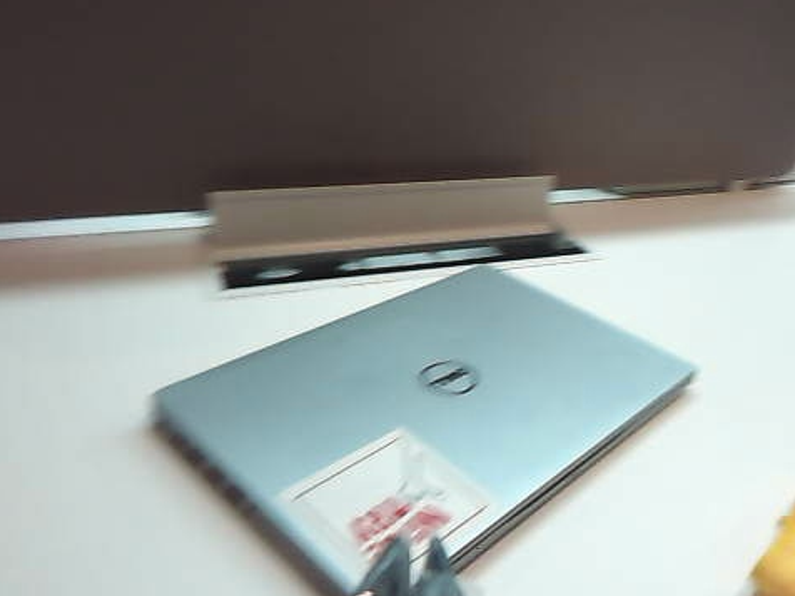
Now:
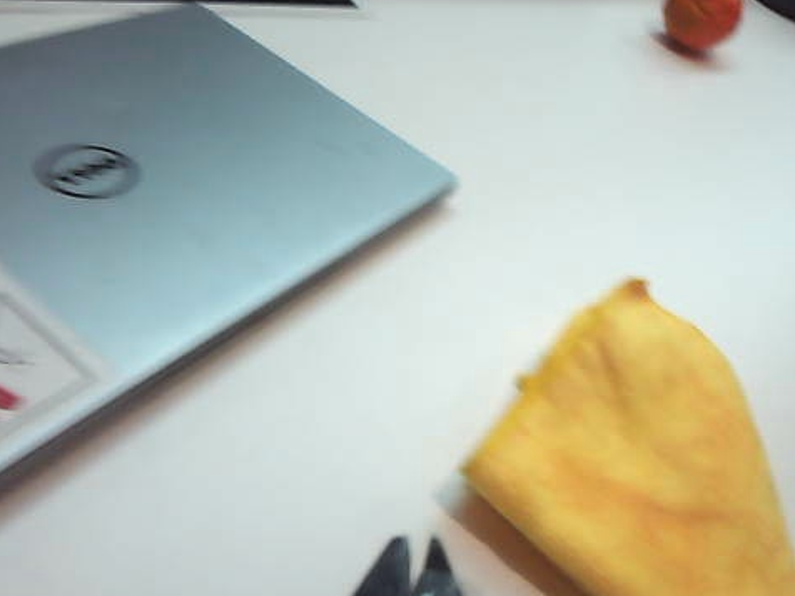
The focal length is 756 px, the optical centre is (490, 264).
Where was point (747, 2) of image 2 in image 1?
out of view
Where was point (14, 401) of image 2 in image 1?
[445, 516]
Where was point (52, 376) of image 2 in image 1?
[463, 501]
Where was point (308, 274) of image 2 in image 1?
[604, 439]
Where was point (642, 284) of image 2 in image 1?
out of view
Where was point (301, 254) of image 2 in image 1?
[597, 425]
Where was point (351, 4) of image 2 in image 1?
[585, 251]
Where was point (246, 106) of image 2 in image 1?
[535, 327]
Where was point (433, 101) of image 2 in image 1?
[663, 314]
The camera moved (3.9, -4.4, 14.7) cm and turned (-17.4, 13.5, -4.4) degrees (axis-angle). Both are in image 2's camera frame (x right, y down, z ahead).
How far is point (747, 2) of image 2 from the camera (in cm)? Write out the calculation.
Match in image 1: out of view, so can't triangulate
Depth ≈ 97.3 cm
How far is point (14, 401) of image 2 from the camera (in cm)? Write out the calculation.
Match in image 1: (445, 516)
Lens distortion: small
Without the rotation = (445, 516) rotated by (17.4, -13.5, 4.4) degrees = (256, 271)
Shift in x = 256 − 14 = 242 px
Pixels from centre = 256 − 490 = -234 px
Depth = (focal length × move right − pixels from centre × move ahead) / shift = (756 × 3.9 − (-234) × 14.7) / 242 = (2948.4 − (-3439.8)) / 242 = 6388.2 / 242 = 26.4 cm
